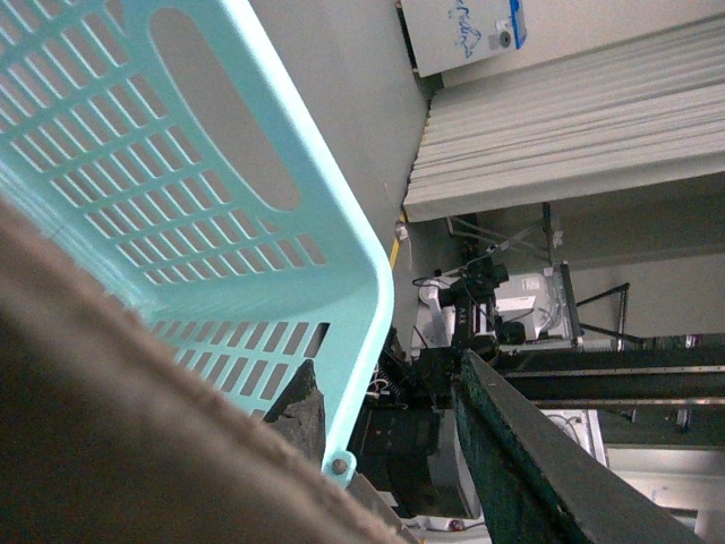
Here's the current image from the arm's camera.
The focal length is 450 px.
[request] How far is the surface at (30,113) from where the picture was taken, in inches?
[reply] 9.7 inches
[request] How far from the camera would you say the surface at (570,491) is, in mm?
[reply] 58 millimetres
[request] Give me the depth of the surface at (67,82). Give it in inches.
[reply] 9.0 inches
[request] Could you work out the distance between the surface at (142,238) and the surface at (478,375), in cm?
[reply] 27.8 centimetres
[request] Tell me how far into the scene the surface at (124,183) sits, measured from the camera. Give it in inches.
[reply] 10.6 inches
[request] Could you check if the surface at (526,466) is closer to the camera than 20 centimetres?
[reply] Yes
